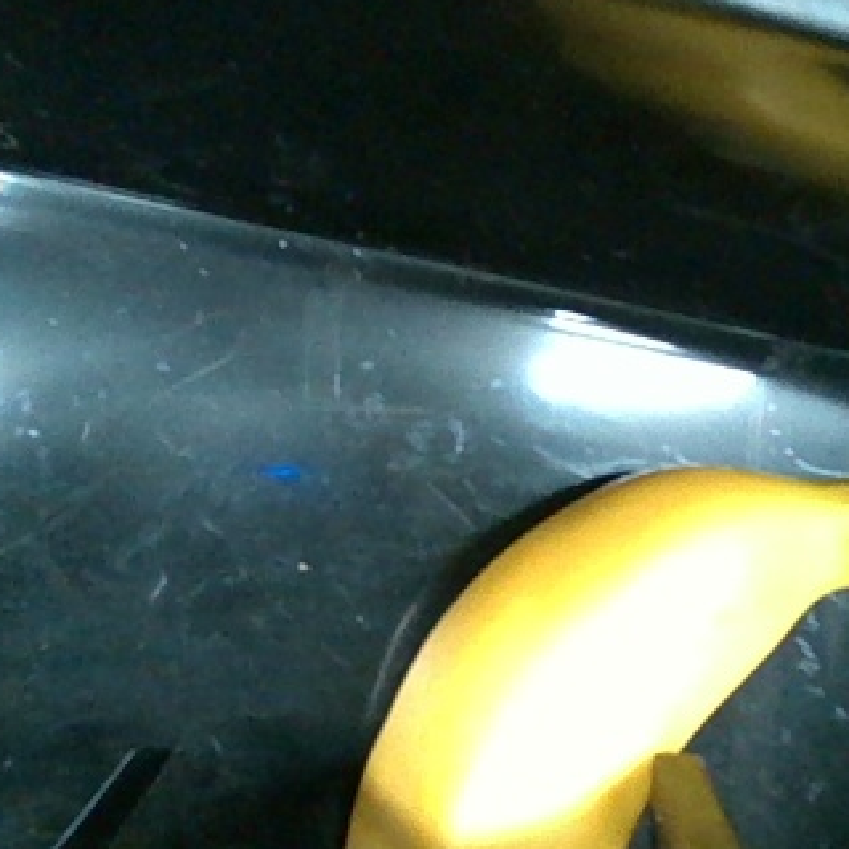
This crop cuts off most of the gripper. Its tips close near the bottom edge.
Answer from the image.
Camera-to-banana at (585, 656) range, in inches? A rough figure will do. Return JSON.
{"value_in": 6}
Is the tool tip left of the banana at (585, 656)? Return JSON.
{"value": true}
